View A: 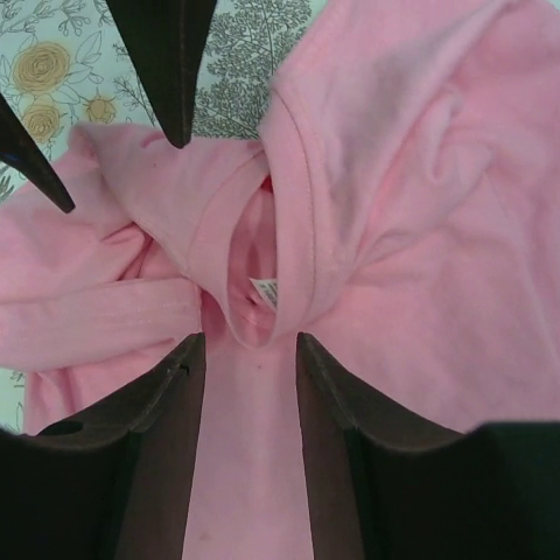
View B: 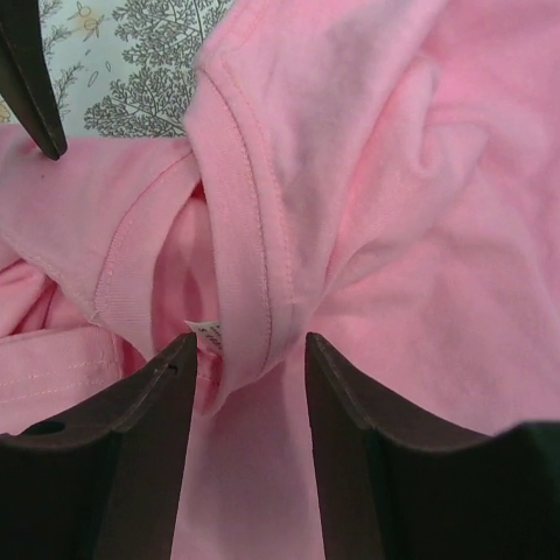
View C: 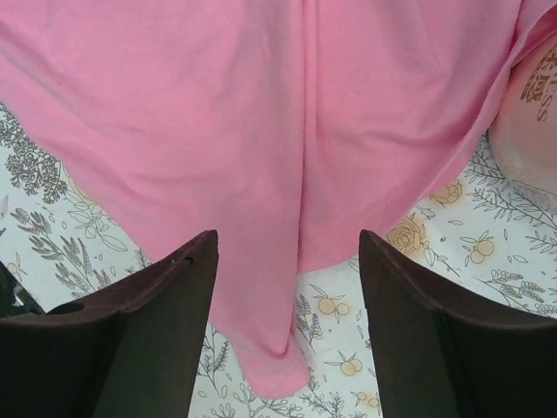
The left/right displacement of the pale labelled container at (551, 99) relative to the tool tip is 110 mm to the right.
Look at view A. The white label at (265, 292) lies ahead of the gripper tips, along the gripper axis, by 53 mm.
